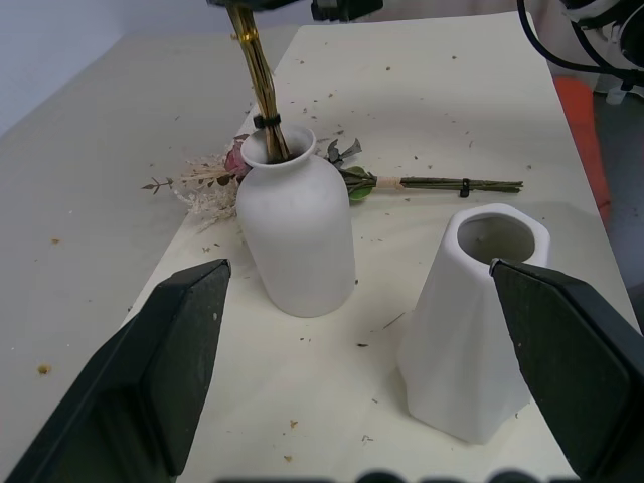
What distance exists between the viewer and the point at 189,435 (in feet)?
0.242

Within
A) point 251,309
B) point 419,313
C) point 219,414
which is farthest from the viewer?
point 251,309

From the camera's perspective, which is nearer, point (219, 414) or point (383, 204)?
point (219, 414)

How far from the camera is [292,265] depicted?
25.8 centimetres

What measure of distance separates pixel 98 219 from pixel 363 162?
290 millimetres

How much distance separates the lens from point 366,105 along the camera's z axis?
0.500 m

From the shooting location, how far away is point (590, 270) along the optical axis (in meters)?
0.299

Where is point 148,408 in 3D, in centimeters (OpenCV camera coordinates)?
(-2.7, 2.5, 6.1)

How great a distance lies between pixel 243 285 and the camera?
0.334m

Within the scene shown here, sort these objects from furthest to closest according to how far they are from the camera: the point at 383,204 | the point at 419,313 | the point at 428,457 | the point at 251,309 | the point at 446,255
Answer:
the point at 383,204, the point at 251,309, the point at 428,457, the point at 419,313, the point at 446,255

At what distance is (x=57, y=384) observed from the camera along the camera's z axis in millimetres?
295

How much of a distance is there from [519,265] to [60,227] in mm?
461

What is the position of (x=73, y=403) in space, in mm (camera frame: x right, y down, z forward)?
(-35, 23, 56)

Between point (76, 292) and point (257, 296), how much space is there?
0.562 feet

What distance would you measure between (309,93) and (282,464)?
459 millimetres

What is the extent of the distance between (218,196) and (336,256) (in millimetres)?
160

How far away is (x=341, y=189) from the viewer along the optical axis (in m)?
0.252

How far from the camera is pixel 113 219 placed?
41.5cm

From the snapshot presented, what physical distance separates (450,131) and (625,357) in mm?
418

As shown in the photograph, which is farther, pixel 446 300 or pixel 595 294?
pixel 446 300

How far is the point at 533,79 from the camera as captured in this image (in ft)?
1.610

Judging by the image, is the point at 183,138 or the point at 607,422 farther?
the point at 183,138

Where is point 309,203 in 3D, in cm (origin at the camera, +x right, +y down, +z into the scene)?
(-0.8, -2.4, 23.4)
